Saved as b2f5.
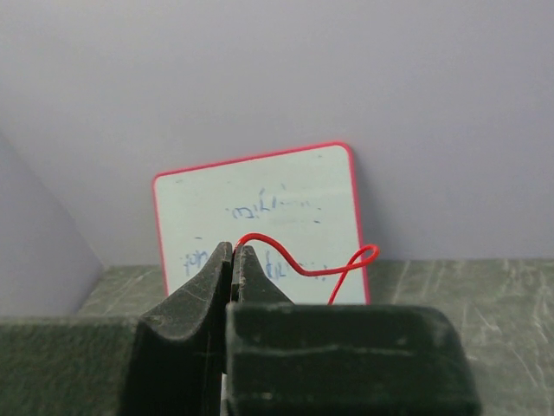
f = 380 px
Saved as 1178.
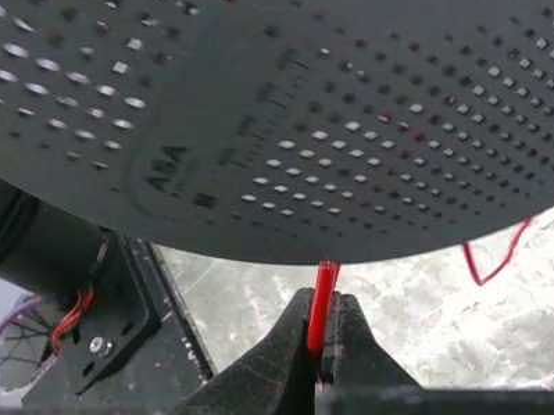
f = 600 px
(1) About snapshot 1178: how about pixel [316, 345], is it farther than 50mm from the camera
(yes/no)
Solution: yes
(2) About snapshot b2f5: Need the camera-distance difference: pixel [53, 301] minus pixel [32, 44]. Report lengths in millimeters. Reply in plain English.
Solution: The additional distance from the camera to pixel [53, 301], beyond pixel [32, 44], is 231mm.
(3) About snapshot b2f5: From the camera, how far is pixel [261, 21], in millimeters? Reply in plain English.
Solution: Pixel [261, 21] is at a depth of 546mm.
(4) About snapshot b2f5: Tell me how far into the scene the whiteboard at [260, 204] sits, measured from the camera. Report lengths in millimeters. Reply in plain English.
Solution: Seen from the camera, the whiteboard at [260, 204] lies at a depth of 690mm.
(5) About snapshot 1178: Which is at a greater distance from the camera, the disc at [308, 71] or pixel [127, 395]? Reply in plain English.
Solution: Between pixel [127, 395] and the disc at [308, 71], the one that lies farther from the camera is pixel [127, 395].
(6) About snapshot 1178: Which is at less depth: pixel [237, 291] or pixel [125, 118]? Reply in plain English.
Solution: Of the two, pixel [237, 291] and pixel [125, 118], the one nearest the camera is pixel [125, 118].
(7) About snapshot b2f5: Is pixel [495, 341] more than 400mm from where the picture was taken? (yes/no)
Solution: yes
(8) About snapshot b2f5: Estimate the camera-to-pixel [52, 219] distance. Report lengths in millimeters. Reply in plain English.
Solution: Pixel [52, 219] sits 900mm from the camera.
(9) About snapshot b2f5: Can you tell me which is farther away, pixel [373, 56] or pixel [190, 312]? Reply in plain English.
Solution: As for pixel [373, 56] and pixel [190, 312], the farther away is pixel [373, 56].
